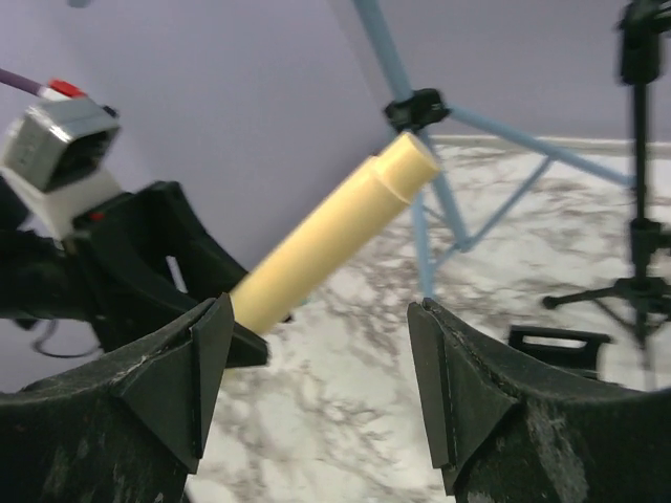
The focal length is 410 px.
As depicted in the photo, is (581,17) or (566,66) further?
(566,66)

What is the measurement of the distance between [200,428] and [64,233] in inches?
6.38

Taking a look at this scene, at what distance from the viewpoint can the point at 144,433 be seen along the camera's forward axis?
3.20 inches

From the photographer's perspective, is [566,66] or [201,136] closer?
[566,66]

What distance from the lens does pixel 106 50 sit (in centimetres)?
58.6

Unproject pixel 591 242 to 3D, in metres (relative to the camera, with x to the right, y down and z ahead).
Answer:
(0.306, -0.014, 0.492)

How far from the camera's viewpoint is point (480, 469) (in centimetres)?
7.8

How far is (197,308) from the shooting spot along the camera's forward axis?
0.13 metres

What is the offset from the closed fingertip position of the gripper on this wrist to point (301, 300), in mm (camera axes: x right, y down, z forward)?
(-15, 6, 82)

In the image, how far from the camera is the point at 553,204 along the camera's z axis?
562mm

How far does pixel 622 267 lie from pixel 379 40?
0.36 m

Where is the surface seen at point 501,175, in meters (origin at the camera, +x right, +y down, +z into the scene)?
(0.261, -0.127, 0.655)

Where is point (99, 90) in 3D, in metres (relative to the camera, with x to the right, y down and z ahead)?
(-0.349, -0.239, 0.592)

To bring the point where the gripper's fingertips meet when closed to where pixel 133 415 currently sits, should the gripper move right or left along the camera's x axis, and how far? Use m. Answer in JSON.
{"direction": "left", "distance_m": 0.033}

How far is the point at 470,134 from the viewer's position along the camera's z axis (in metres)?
0.78

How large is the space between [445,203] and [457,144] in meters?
0.36

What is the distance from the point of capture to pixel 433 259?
1.964 ft

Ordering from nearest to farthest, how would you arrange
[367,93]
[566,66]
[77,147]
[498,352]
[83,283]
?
1. [498,352]
2. [77,147]
3. [83,283]
4. [566,66]
5. [367,93]

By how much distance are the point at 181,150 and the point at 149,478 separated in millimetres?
676

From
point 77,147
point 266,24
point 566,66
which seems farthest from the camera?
point 266,24

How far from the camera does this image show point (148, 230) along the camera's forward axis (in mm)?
261

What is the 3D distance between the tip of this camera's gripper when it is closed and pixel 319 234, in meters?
0.07

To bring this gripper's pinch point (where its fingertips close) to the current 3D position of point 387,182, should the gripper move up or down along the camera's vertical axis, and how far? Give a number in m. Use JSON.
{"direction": "up", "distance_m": 0.052}

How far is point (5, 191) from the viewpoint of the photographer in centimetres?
24.2

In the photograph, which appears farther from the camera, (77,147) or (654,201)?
(654,201)

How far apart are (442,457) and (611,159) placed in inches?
24.16

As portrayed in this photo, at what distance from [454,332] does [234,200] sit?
0.70 m
